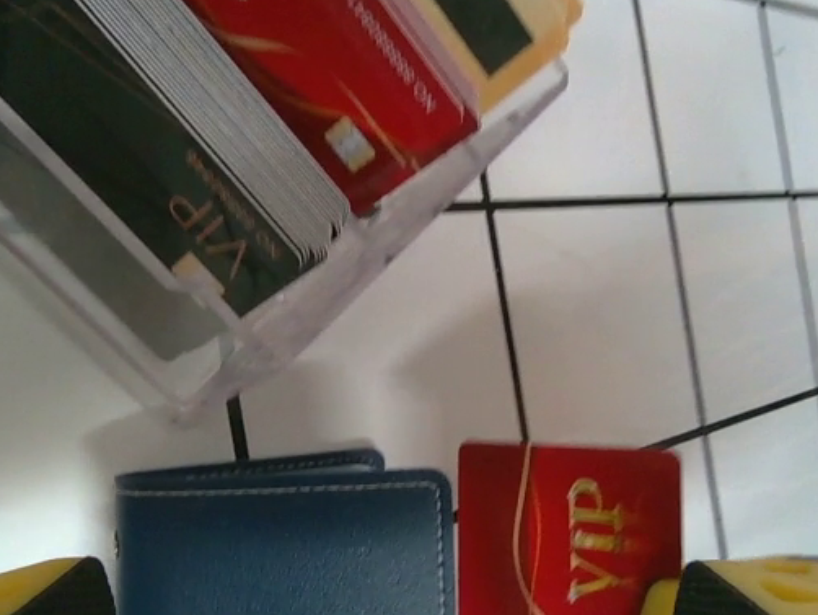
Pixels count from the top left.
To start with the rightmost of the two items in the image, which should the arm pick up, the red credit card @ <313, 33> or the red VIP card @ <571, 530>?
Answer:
the red VIP card
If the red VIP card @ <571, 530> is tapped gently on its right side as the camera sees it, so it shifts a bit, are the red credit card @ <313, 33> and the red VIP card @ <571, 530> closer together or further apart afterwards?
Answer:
closer together
